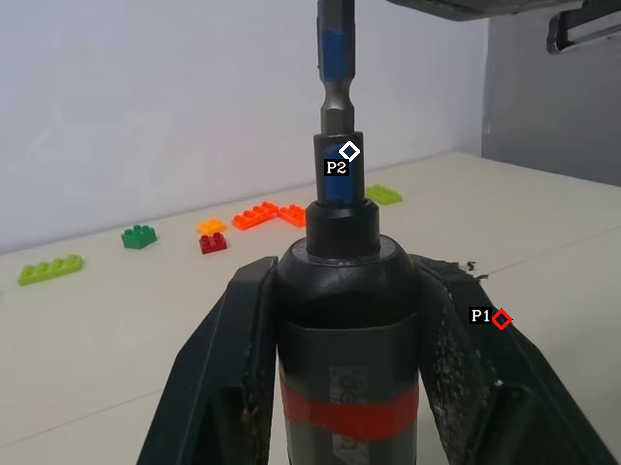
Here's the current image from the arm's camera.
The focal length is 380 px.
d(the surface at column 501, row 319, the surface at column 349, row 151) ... 42 millimetres.
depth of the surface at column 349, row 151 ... 78 millimetres.
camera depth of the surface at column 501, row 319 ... 66 millimetres.
